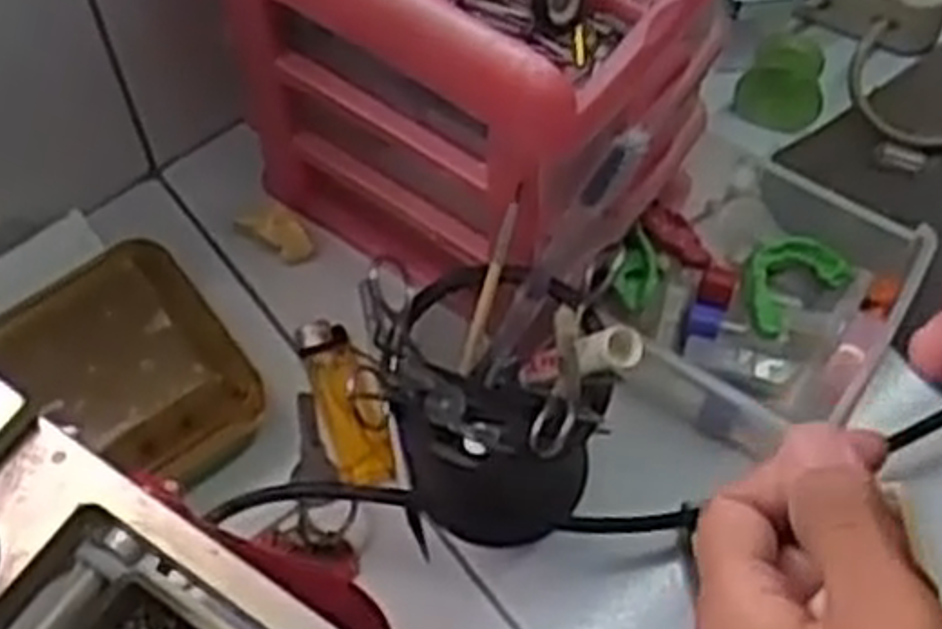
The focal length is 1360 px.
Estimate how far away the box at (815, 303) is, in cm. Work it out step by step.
Endpoints: (830, 189), (721, 442)
True size ≈ 12.6 cm
Apparent size = √((830 - 721)² + (442 - 189)²) = 275 px
Distance from the camera = focal length × true size / apparent size = 1360 × 12.6 / 275 = 62.3 cm
